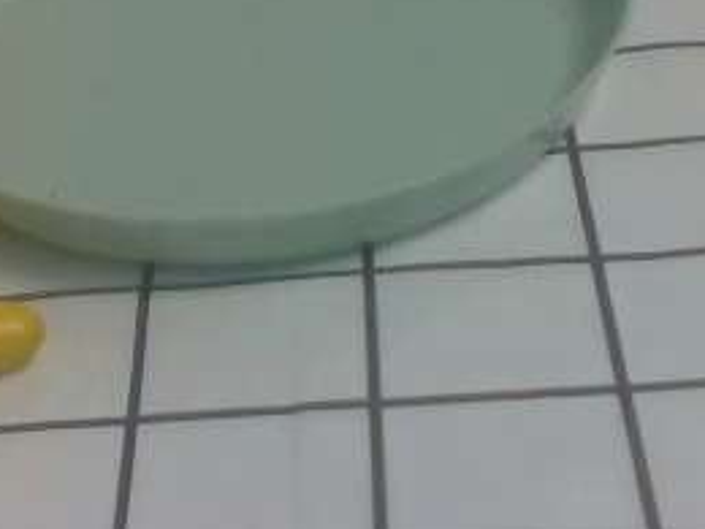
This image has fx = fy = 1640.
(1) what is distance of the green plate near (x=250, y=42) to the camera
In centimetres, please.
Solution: By my estimate, the green plate near (x=250, y=42) is 43.2 centimeters from the camera.
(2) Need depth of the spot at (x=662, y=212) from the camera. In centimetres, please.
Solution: The depth of the spot at (x=662, y=212) is 36.9 centimeters.
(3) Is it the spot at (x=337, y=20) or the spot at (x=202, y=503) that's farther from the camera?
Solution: Between the spot at (x=337, y=20) and the spot at (x=202, y=503), the object deeper in the scene is the spot at (x=337, y=20).
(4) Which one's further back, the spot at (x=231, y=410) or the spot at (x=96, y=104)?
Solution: Depth comparison of the spot at (x=231, y=410) and the spot at (x=96, y=104): the farther is the spot at (x=96, y=104).
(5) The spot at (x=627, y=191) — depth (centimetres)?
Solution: The spot at (x=627, y=191) appears at a camera distance of 37.6 centimeters.
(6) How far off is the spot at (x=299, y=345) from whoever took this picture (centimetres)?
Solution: The z-distance from the camera to the spot at (x=299, y=345) is 34.4 centimeters.
